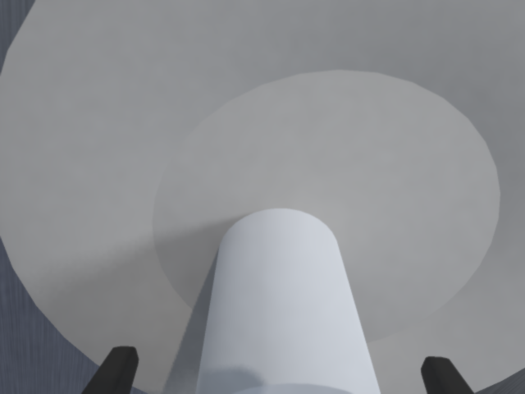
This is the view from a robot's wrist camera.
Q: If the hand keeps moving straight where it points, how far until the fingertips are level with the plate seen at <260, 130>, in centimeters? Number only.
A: 3.4
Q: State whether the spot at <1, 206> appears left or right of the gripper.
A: left
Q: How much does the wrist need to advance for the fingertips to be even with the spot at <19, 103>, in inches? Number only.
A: 0.9
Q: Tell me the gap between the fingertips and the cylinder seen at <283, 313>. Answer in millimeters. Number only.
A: 35
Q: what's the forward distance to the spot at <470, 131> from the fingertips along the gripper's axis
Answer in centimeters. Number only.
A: 3.6
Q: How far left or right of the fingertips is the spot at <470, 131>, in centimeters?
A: 5.6 to the right
